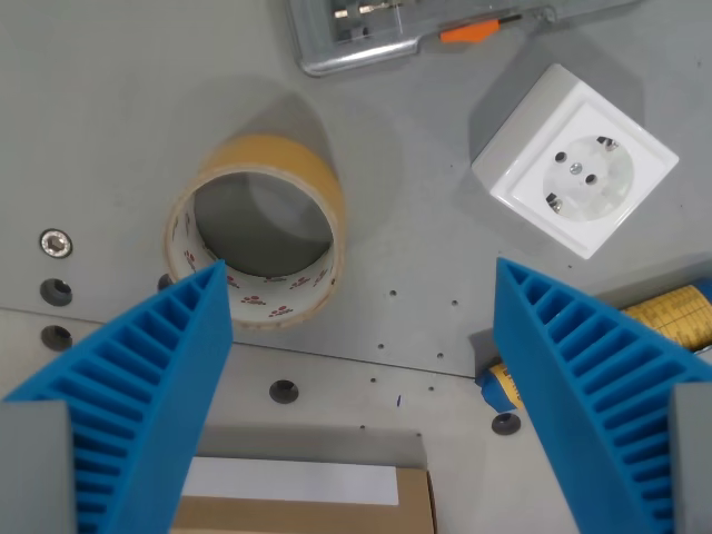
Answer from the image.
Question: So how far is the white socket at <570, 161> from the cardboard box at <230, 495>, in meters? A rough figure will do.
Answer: about 0.27 m

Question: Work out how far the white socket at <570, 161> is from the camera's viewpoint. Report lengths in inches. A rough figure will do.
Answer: about 12 in

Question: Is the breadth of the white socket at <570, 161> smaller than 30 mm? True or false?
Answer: false

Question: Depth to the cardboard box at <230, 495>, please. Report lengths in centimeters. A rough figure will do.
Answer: about 41 cm

